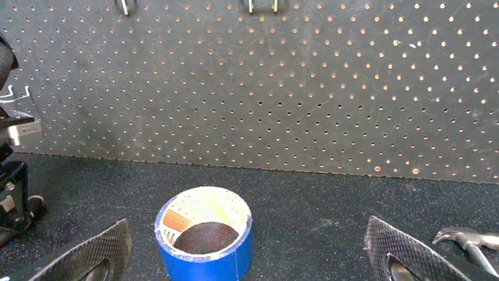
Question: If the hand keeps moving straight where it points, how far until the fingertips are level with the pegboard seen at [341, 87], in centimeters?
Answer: 23.8 cm

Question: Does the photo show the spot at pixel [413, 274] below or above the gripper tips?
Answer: below

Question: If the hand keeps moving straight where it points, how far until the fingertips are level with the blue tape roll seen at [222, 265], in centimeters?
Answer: 6.7 cm

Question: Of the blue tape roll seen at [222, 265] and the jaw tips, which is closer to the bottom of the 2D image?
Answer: the blue tape roll seen at [222, 265]

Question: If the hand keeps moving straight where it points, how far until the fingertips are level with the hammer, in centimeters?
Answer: 11.2 cm

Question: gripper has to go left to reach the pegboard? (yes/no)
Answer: no

